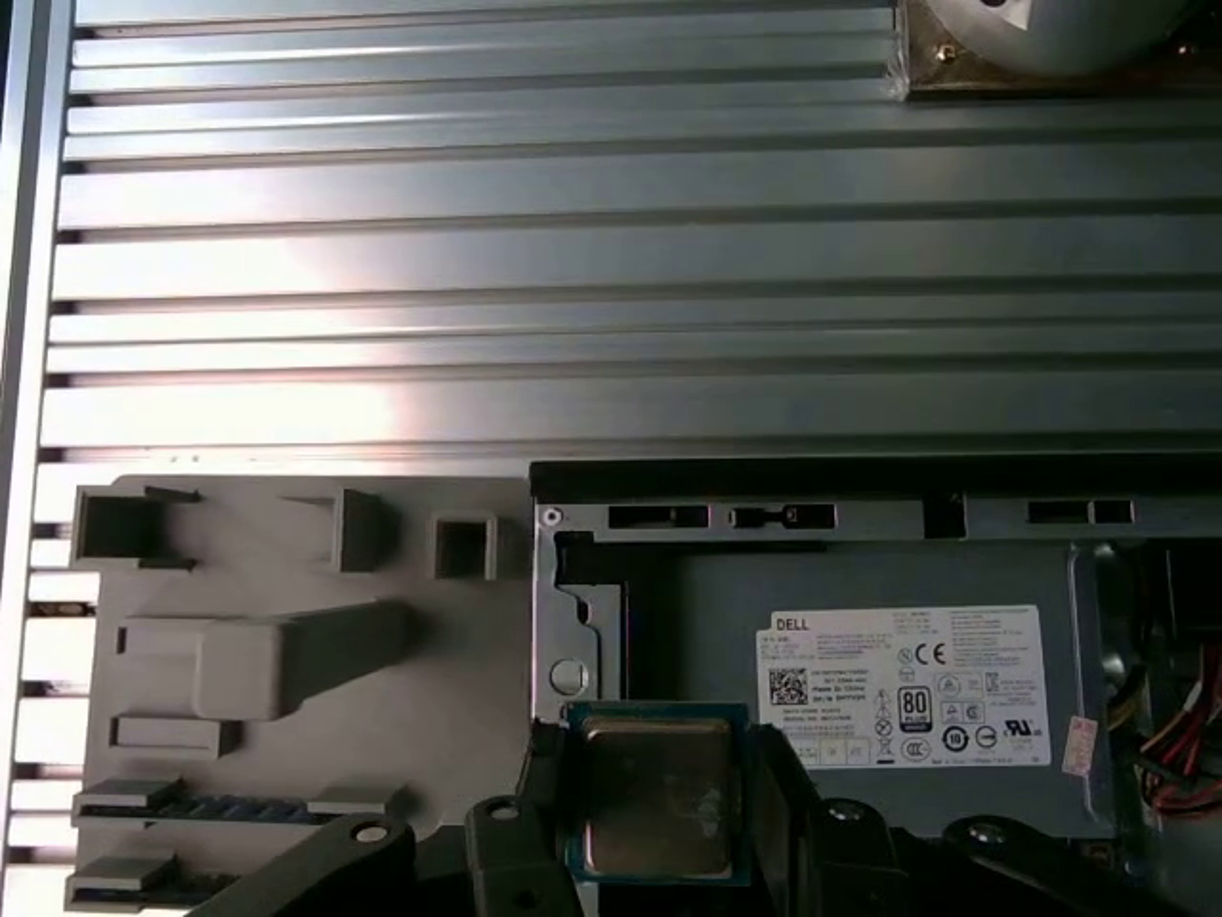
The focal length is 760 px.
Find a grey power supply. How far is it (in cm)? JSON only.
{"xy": [900, 669], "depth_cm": 20.6}
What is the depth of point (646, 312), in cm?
38.5
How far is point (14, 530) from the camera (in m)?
0.388
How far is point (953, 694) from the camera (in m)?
0.204
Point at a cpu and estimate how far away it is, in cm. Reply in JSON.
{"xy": [653, 791], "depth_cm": 15.0}
